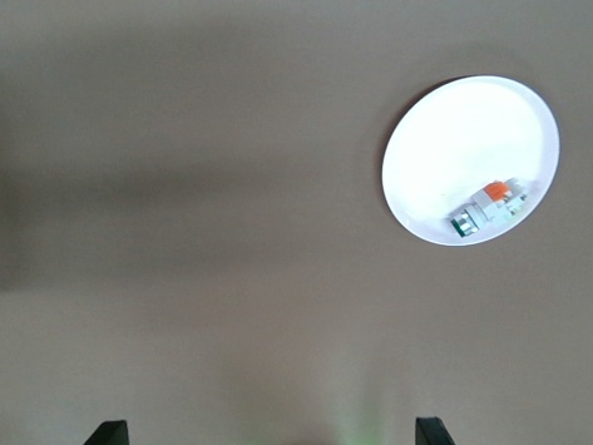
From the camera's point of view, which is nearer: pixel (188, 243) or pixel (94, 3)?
pixel (94, 3)
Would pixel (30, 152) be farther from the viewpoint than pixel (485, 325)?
no
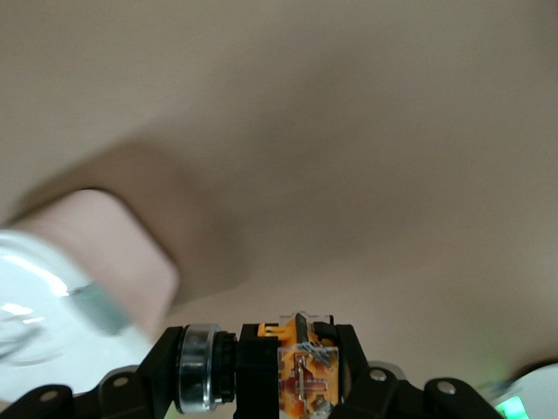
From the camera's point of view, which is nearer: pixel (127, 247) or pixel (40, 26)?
pixel (40, 26)
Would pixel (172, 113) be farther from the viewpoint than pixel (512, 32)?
yes
